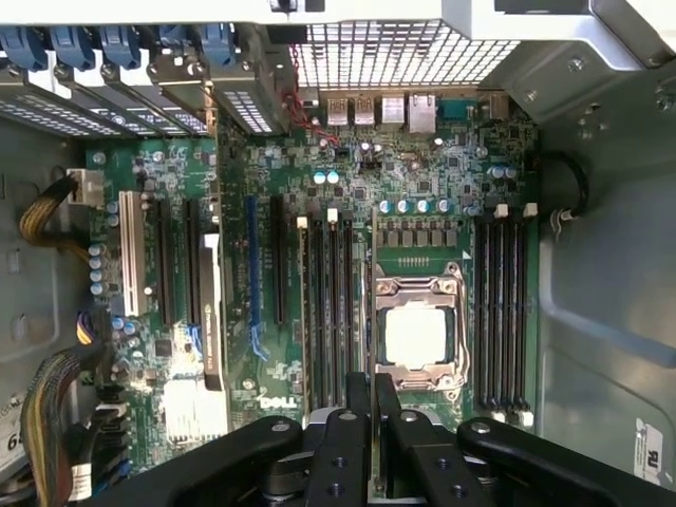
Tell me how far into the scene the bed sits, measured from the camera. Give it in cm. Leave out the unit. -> Can't see any bed
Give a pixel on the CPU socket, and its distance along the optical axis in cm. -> (415,334), 29.5 centimetres
